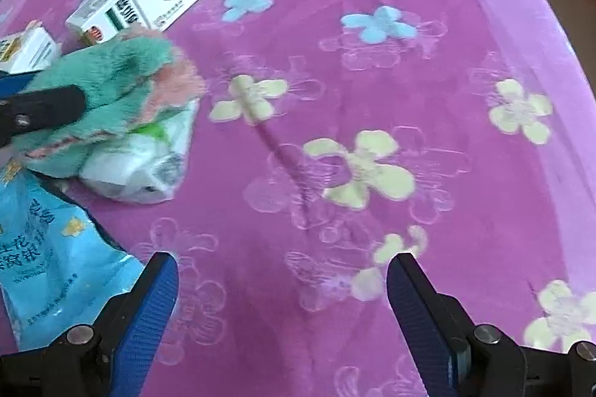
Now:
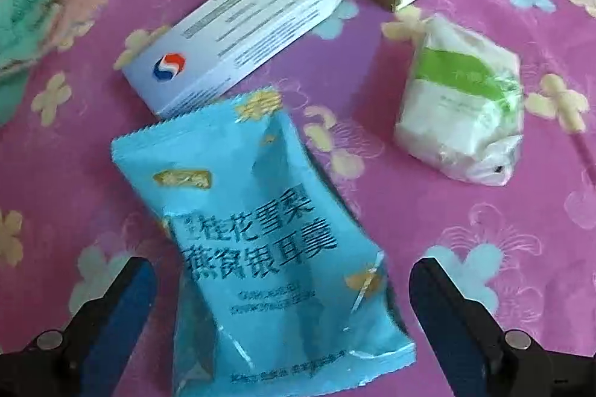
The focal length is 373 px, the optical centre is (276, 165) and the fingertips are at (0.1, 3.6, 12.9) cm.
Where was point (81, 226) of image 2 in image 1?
out of view
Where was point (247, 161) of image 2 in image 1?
[15, 207]
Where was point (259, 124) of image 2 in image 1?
[15, 182]
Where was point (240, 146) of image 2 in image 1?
[9, 200]
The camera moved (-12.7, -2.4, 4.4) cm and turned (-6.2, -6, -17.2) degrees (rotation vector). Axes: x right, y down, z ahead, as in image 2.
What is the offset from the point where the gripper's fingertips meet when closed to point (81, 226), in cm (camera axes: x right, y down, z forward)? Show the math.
Same point in image 1: out of view, so can't triangulate
Depth by eye ≈ 16.5 cm
Right of the camera ≈ -9.7 cm
Down from the camera ≈ 3.0 cm
Offset = (right, down, depth) − fingertips = (-9.7, 3.0, 16.5) − (0.1, 3.6, 12.9) = (-9.8, -0.6, 3.6) cm
If I closed now, would that point be between the fingertips? no
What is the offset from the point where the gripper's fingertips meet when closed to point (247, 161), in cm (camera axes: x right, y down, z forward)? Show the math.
Same point in image 1: (15, 207)
Lens distortion: too large to triangulate
Depth by eye ≈ 14.4 cm
Right of the camera = (x − centre x) × depth / focal length = (247 − 276) × 14.4 / 373 = -1.1 cm
Down from the camera = (y − centre y) × depth / focal length = (161 − 165) × 14.4 / 373 = -0.2 cm
Offset = (right, down, depth) − fingertips = (-1.1, -0.2, 14.4) − (0.1, 3.6, 12.9) = (-1.2, -3.8, 1.5) cm
If I closed now, would that point be between the fingertips? no
